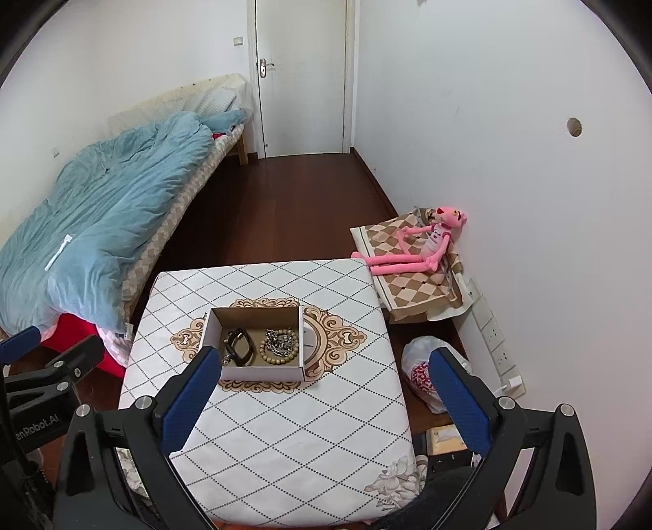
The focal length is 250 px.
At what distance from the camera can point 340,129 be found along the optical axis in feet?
7.151

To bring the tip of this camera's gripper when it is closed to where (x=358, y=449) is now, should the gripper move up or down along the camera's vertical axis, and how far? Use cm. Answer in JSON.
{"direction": "down", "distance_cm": 24.3}

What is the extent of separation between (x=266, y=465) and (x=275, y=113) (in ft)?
8.236

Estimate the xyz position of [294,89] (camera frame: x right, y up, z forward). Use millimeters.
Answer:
(-277, 1713, 1821)

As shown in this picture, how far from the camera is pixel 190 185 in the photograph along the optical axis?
100.8 cm

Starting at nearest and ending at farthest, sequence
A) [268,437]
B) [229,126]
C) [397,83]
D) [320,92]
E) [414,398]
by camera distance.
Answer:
[268,437] < [414,398] < [397,83] < [229,126] < [320,92]

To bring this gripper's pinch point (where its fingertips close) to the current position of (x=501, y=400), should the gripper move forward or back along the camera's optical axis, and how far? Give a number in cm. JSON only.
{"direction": "back", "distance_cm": 6.4}

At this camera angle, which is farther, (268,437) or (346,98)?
(346,98)

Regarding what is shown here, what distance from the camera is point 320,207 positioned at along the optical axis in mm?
1640

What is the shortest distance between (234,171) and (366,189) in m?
1.248

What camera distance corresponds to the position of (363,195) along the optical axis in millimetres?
1765

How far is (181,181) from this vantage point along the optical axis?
903 millimetres

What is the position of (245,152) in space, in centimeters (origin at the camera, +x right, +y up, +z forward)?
(-76.1, 120.4, 213.6)

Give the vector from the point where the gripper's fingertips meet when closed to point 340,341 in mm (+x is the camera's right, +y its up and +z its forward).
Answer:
(31, -88, 353)

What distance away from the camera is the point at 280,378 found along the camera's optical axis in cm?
40.6

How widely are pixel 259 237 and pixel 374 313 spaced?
1.066m

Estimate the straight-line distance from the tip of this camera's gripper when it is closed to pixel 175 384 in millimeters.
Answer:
78

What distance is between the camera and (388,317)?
84.8 centimetres

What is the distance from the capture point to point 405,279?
89.4cm

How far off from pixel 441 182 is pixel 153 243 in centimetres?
111.8

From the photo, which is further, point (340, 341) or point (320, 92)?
point (320, 92)

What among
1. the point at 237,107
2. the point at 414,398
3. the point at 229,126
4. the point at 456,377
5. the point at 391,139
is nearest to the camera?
the point at 456,377

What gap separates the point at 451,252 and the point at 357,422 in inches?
28.82

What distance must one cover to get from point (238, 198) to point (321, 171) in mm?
773

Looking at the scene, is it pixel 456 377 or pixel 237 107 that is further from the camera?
pixel 237 107

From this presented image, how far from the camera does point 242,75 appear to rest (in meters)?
1.604

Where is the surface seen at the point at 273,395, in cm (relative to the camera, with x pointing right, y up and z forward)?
(-8.9, -20.8, 40.3)
